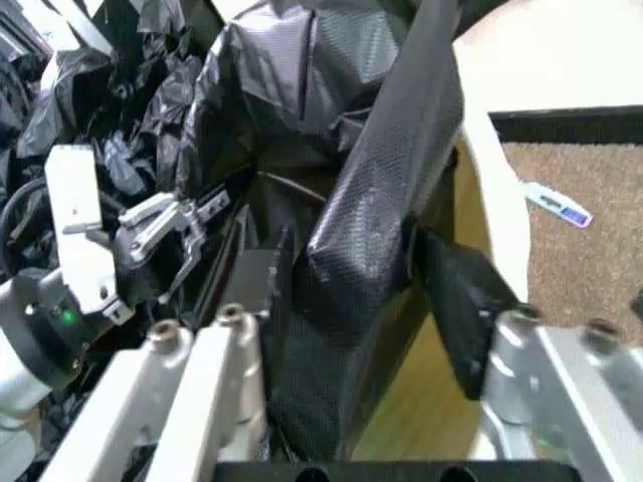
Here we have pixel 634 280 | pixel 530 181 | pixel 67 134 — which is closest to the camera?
pixel 634 280

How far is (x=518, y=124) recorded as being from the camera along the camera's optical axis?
0.540 m

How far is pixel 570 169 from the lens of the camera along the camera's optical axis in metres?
0.503

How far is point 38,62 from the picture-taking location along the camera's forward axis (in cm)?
86.1

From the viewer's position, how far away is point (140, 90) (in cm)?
80.9

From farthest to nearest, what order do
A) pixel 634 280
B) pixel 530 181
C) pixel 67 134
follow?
pixel 67 134 → pixel 530 181 → pixel 634 280

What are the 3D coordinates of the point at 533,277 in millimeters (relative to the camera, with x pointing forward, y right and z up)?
(471, 317, -39)

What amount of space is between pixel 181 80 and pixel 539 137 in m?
0.680

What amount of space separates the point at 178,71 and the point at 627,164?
31.17 inches

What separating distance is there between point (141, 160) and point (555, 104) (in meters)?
0.837

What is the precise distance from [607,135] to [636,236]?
0.125 meters

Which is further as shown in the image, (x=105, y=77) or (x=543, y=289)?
(x=105, y=77)

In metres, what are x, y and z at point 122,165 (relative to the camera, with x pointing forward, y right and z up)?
(0.764, -0.463, 0.137)

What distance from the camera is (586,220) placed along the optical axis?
46.5cm

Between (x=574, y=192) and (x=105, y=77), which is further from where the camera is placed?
(x=105, y=77)

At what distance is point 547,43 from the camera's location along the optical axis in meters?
0.444

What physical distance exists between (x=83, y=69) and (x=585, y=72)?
977 millimetres

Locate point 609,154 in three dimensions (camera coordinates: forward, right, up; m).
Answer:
(0.480, 0.438, 0.099)

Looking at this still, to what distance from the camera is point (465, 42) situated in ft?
1.635

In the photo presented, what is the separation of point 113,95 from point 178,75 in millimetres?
255

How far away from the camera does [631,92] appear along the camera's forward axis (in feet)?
1.422

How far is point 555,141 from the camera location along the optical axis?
0.525m
